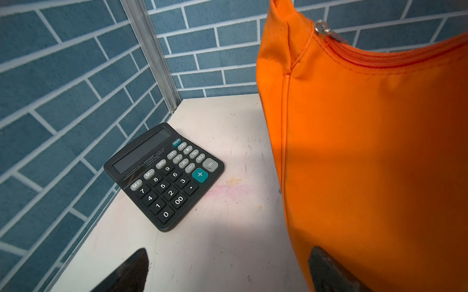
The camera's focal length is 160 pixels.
The bright orange nylon shoulder bag at pixel (x=367, y=151) — how far ahead of the fingertips along the approach axis? Roughly is fine. 0.05 m
would 0.11 m of forward travel leave the gripper short of the black desk calculator at pixel (x=162, y=177)
Yes or no? yes
how much up/down does the arm need to go, in the end effector's frame, to face the bright orange nylon shoulder bag at pixel (x=367, y=151) straight on
Roughly is fine. 0.03 m up
Left or right: where is the bright orange nylon shoulder bag at pixel (x=367, y=151) relative to the jaws? right
Compared with the jaws, is the black desk calculator at pixel (x=162, y=177) on the left or the right? left
